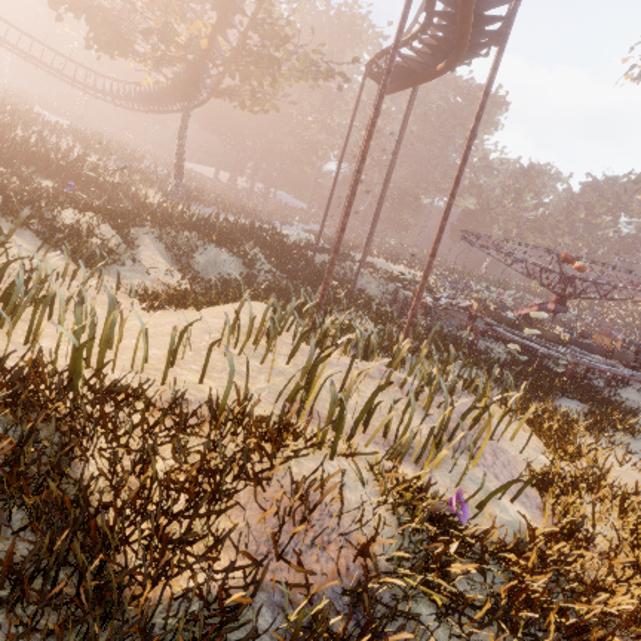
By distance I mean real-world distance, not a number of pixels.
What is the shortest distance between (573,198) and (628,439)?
69066 millimetres

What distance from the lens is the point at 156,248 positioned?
16.0 m

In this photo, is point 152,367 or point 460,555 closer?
point 460,555

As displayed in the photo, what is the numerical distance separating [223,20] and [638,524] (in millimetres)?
25168

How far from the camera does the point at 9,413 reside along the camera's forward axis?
411 cm

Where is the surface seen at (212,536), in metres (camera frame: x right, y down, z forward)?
(-0.88, 1.72, 3.85)

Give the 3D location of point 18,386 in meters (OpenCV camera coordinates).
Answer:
(-2.94, 0.63, 4.44)

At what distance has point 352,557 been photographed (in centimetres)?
416

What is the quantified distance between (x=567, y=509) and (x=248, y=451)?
5696mm

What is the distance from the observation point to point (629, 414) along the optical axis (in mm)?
13902

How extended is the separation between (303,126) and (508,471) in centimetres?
6844

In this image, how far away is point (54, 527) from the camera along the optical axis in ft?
11.0

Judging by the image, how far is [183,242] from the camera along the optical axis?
16.9 meters

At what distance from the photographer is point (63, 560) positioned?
130 inches

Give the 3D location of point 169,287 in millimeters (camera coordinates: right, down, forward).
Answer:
(-4558, -1028, 13894)

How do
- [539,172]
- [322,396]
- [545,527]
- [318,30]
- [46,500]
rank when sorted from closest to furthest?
[46,500], [545,527], [322,396], [318,30], [539,172]

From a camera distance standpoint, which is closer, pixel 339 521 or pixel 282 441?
pixel 339 521

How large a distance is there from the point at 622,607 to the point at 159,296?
1020 cm

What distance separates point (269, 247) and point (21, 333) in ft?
50.7

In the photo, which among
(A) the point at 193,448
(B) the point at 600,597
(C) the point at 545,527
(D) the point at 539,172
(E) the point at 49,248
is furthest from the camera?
(D) the point at 539,172

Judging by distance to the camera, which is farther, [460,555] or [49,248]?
[49,248]

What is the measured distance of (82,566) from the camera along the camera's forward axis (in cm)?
302

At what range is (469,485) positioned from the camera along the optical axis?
6998 millimetres
